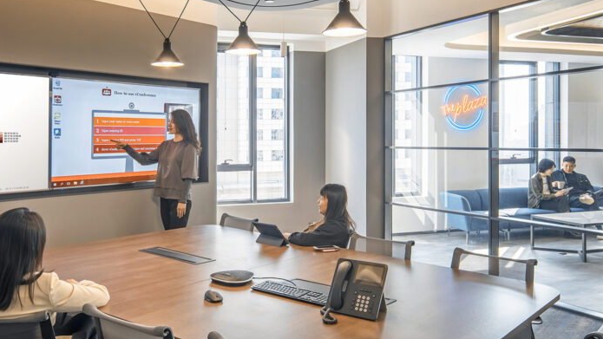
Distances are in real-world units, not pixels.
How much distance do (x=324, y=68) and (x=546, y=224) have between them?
3.91 m

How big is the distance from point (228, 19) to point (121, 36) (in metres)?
2.05

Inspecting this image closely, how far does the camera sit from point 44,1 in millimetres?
4047

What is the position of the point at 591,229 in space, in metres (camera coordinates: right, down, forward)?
(2.53, 0.52, 4.65)

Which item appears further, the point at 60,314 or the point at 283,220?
the point at 283,220

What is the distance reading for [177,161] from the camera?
4838 mm

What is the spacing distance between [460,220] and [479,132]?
1056 mm

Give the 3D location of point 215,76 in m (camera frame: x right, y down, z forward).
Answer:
(-1.01, -1.08, 5.67)

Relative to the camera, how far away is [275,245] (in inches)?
136

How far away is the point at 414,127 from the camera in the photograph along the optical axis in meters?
6.41

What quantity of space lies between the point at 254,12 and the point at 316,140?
84.4 inches

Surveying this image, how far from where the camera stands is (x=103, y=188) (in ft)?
15.3

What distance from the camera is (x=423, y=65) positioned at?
619cm

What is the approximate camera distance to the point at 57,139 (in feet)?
14.0

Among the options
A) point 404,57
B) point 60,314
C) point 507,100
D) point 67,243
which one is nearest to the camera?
point 60,314

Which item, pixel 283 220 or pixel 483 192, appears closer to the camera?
pixel 483 192

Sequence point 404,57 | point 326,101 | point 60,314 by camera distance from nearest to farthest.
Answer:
point 60,314
point 404,57
point 326,101

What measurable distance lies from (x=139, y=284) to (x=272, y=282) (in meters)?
0.68

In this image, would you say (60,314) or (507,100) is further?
(507,100)

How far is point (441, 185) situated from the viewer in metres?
6.17

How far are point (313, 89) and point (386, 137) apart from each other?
1498 mm

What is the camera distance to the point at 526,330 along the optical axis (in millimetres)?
2378

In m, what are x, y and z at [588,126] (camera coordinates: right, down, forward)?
(2.51, -0.39, 4.62)
